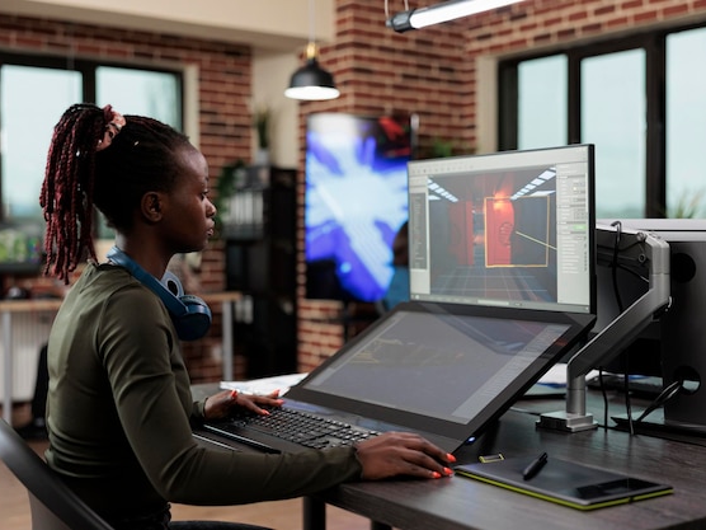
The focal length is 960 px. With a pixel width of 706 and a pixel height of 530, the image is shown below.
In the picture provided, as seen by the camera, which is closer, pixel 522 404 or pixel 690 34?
pixel 522 404

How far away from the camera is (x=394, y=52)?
244 inches

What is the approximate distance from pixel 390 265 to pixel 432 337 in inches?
136

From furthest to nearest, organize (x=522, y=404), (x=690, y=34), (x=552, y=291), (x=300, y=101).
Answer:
(x=300, y=101) > (x=690, y=34) > (x=522, y=404) > (x=552, y=291)

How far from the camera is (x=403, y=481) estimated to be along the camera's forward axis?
56.2 inches

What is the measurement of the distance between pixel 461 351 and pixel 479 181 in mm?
353

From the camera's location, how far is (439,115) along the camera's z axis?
255 inches

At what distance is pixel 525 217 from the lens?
6.14 feet

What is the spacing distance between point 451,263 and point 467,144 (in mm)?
4633

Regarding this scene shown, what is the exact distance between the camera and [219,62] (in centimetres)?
689

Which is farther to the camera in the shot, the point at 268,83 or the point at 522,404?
the point at 268,83

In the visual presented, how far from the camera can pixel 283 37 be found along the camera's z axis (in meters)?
6.13

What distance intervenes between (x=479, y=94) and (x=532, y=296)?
15.9 ft

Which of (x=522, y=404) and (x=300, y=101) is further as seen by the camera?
(x=300, y=101)

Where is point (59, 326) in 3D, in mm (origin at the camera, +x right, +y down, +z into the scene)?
(-471, 98, 1546)

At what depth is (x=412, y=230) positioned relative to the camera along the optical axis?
2.13 metres

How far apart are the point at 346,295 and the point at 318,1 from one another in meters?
1.92

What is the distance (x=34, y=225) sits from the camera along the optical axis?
5.95m

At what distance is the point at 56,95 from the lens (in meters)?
6.36

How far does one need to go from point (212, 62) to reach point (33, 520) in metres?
5.71

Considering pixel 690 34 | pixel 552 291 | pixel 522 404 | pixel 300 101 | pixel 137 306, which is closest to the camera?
pixel 137 306

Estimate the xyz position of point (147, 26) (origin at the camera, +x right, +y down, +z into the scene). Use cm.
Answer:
(-125, -145, 587)

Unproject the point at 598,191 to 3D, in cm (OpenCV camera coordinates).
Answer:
(151, -45, 590)
